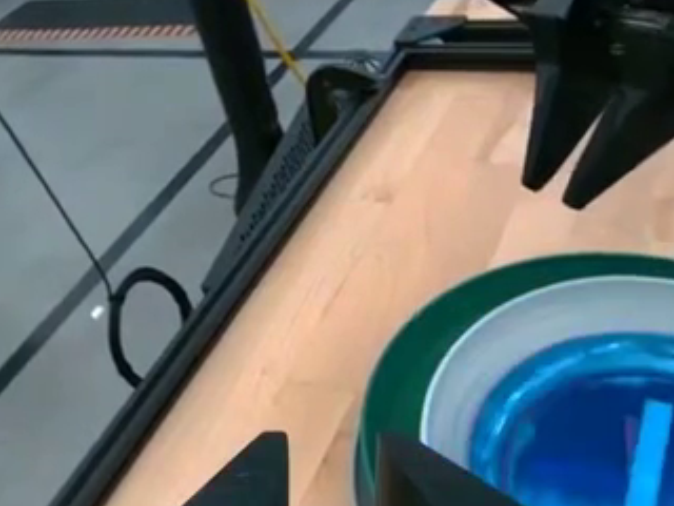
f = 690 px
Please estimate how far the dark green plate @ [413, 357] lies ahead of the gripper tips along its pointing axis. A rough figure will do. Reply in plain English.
The axial distance from the jaws to the dark green plate @ [413, 357] is 27 cm.
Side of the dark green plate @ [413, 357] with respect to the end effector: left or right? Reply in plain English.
To grasp the dark green plate @ [413, 357], the jaws have to slide right.
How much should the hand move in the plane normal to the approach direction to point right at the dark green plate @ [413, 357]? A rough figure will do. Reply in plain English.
The in-plane displacement from the gripper axis to the dark green plate @ [413, 357] amounts to 7 cm right and 8 cm down.
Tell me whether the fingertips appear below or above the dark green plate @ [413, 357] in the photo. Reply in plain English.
In the photo, the fingertips are below the dark green plate @ [413, 357].
